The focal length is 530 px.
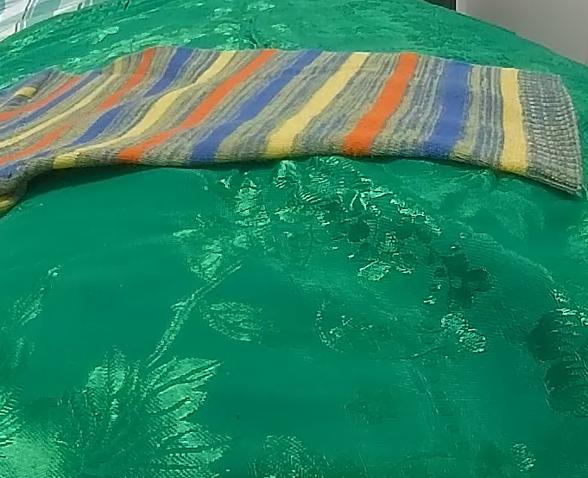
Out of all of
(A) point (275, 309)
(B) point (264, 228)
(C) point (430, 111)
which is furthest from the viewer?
(C) point (430, 111)

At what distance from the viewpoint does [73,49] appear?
51.7cm

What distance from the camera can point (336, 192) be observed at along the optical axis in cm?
19.1

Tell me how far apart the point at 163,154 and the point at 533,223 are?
152 mm

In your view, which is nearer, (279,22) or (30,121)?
(30,121)

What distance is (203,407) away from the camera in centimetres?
12.0

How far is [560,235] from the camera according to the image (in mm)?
165

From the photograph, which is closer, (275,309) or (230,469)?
(230,469)

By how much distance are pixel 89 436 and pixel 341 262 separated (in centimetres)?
8.9

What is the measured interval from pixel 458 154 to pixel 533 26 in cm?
186.4

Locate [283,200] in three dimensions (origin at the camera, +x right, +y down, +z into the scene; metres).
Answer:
(-0.004, -0.014, 0.193)

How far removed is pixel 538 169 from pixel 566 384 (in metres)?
0.106

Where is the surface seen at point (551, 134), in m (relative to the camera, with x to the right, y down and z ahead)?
(0.116, -0.053, 0.220)

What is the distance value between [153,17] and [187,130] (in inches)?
16.39

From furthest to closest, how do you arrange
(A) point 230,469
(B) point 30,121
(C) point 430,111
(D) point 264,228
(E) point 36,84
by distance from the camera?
(E) point 36,84 > (B) point 30,121 > (C) point 430,111 > (D) point 264,228 > (A) point 230,469

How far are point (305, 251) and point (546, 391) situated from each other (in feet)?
0.279

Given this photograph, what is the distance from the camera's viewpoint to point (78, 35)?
24.28 inches

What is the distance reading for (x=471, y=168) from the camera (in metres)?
0.199

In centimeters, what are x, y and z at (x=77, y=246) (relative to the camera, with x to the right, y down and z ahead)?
(-8.0, 0.0, 18.5)

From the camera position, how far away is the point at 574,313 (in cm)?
13.0

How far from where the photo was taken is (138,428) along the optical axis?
0.380 ft

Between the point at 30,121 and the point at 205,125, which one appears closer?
the point at 205,125

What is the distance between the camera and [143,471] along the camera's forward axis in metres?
0.106
